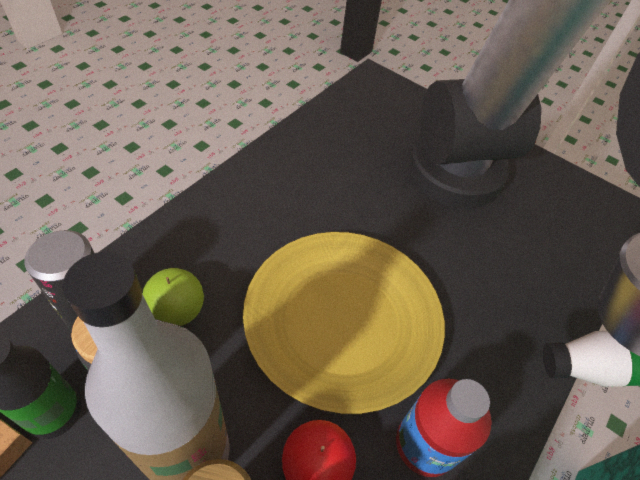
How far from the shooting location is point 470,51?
240.3cm

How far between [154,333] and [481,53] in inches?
18.13

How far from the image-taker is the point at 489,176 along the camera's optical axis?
2.172 feet

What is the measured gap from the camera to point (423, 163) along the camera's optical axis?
0.666 meters

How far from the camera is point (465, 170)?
64.8cm

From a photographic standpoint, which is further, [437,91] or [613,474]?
[613,474]

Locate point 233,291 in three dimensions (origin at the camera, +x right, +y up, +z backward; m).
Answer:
(-0.099, -0.059, -0.563)

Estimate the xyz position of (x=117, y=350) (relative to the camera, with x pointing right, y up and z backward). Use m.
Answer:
(-0.100, -0.054, -0.242)

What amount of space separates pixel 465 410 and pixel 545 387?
0.672 feet

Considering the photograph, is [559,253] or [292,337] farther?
[559,253]

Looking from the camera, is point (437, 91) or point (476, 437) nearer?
point (476, 437)

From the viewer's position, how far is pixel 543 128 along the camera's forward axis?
2090 millimetres

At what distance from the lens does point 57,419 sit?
0.435 metres

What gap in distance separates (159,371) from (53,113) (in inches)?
77.07

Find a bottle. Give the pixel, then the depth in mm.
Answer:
(444,426), 387 mm

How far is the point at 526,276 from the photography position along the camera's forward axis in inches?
24.04

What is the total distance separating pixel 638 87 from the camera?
0.911 ft

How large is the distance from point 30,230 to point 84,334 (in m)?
1.394
